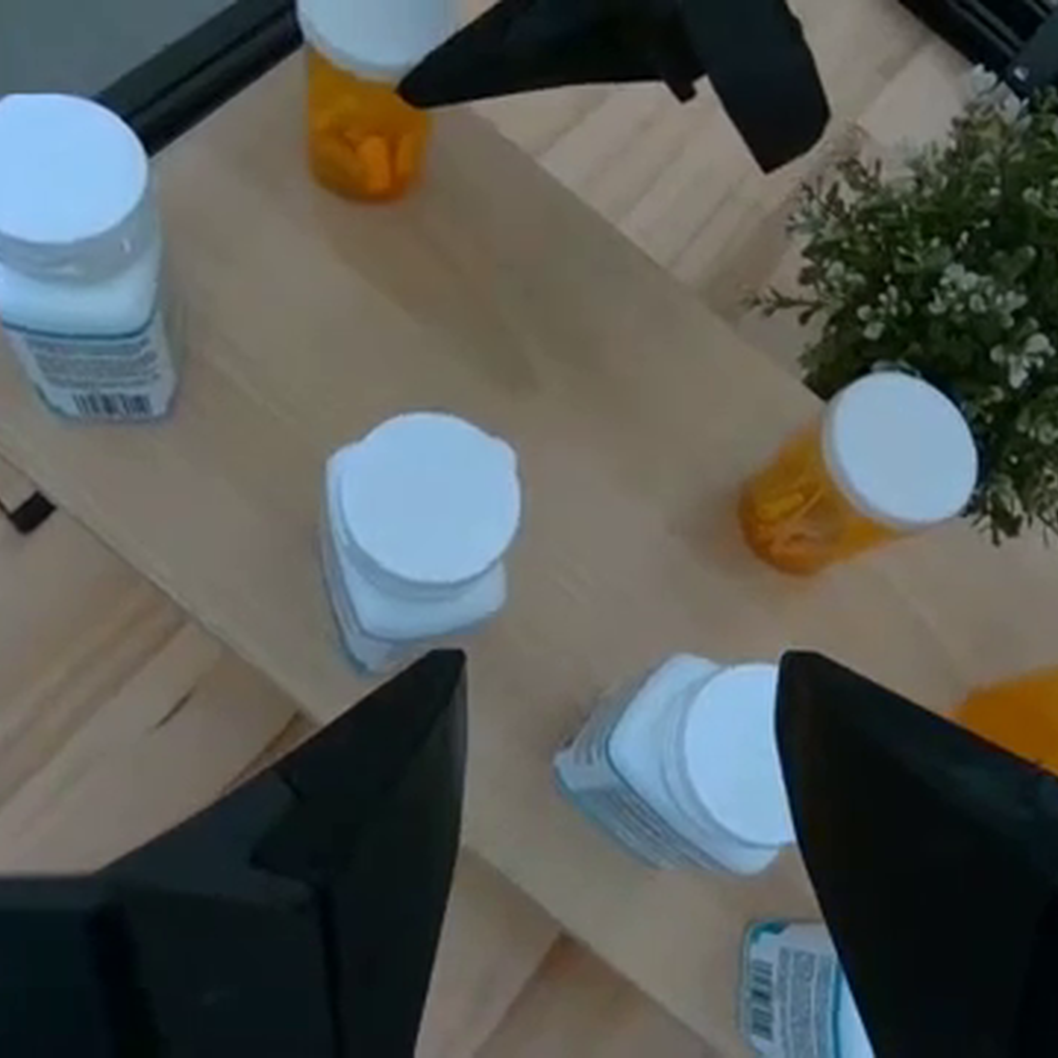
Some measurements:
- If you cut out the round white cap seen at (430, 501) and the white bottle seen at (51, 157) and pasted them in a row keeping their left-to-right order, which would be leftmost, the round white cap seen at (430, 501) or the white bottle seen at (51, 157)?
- The white bottle.
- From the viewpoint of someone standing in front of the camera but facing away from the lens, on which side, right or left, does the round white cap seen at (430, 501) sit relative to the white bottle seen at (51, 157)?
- Right.
